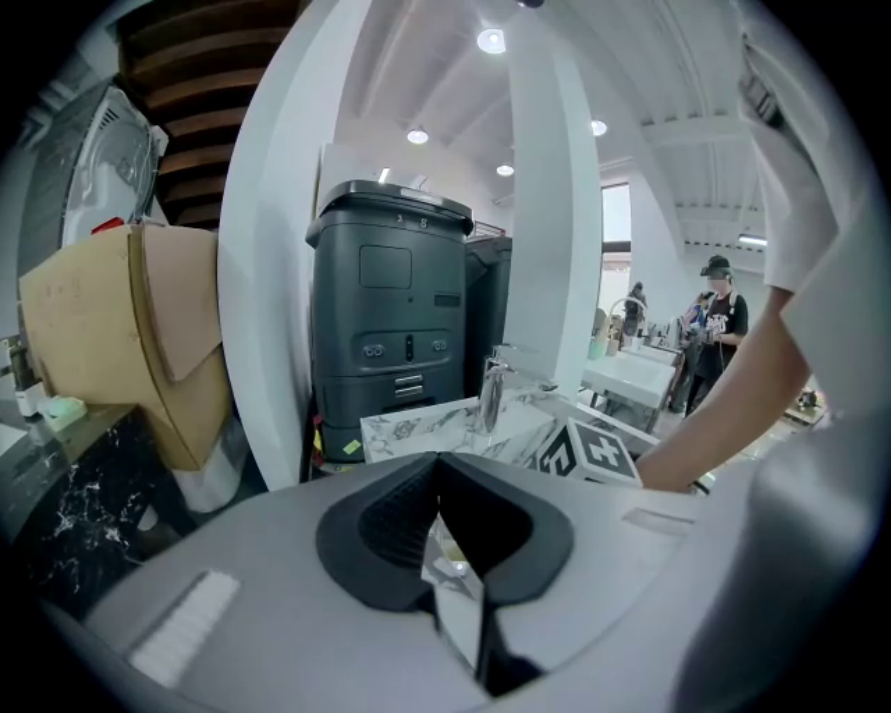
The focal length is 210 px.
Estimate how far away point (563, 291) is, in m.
0.531
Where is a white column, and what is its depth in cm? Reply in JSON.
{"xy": [549, 208], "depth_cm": 52.0}
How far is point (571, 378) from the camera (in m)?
0.640
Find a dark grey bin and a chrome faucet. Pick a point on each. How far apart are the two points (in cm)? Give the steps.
Dark grey bin: at (398, 305), depth ≈ 62.6 cm
Chrome faucet: at (490, 397), depth ≈ 36.9 cm
Gap across the image ≈ 31.4 cm
Depth gap = 62.6 − 36.9 = 25.7 cm
Total distance = √(gap across the image² + depth gap²) = √(31.4² + 25.7²) = 40.6 cm
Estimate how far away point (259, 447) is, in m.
0.450
